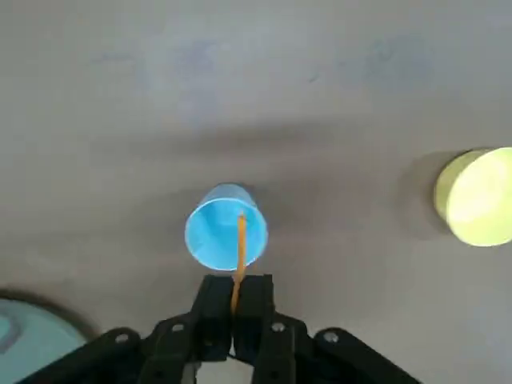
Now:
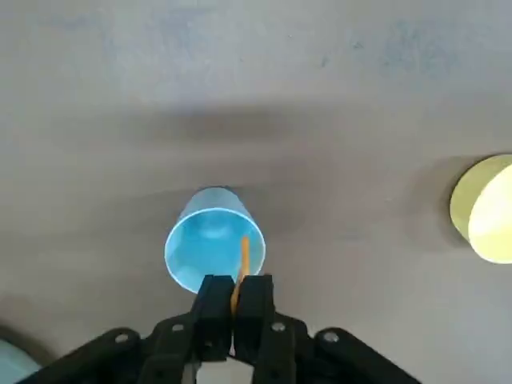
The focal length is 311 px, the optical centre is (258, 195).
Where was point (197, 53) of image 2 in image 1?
[210, 75]
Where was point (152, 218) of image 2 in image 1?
[176, 211]
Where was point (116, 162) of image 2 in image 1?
[147, 164]
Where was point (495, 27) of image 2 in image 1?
[459, 42]
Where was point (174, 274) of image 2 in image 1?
[194, 253]
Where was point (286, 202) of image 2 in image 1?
[288, 195]
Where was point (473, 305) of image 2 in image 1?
[465, 289]
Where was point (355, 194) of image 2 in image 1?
[348, 187]
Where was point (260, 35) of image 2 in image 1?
[260, 59]
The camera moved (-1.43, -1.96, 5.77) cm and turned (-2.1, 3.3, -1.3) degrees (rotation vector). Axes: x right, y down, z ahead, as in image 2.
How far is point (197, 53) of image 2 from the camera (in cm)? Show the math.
Same point in image 1: (210, 75)
Lens distortion: small
Corrected for the turn = (210, 75) rotated by (2.1, -3.3, 1.3) degrees = (194, 59)
Disparity in y = 59 - 53 = 6 px, too small to triangulate
Depth ≈ 26.0 cm
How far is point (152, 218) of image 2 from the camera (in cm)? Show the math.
Same point in image 1: (176, 211)
Lens distortion: small
Corrected for the turn = (176, 211) rotated by (2.1, -3.3, 1.3) degrees = (156, 198)
Disparity in y = 198 - 218 = -20 px
Pixels from centre = 198 - 195 = 3 px
Depth = (focal length * move down - pixels from centre * move ahead) / disparity = (311 * (-1.96) - 3 * 5.77) / (-20) = (-609.56 - 17.31) / (-20) = -626.87 / (-20) = 31.3 cm
